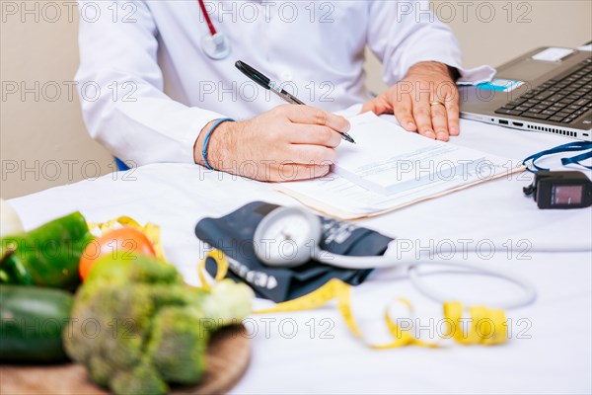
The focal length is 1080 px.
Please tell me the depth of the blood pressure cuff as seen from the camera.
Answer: 877 millimetres.
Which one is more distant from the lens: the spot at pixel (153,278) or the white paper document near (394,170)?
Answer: The white paper document near (394,170).
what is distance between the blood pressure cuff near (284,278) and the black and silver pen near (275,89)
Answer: 405 millimetres.
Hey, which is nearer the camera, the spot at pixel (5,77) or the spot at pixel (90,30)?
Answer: The spot at pixel (90,30).
